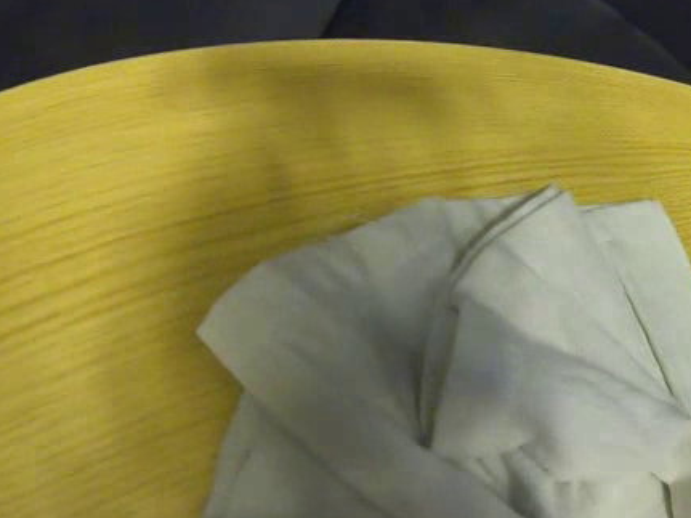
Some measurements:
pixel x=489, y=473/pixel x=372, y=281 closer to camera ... Pixel x=489, y=473
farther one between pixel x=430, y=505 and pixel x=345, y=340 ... Pixel x=345, y=340
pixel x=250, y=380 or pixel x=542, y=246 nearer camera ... Pixel x=250, y=380
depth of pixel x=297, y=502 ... 11.5 cm
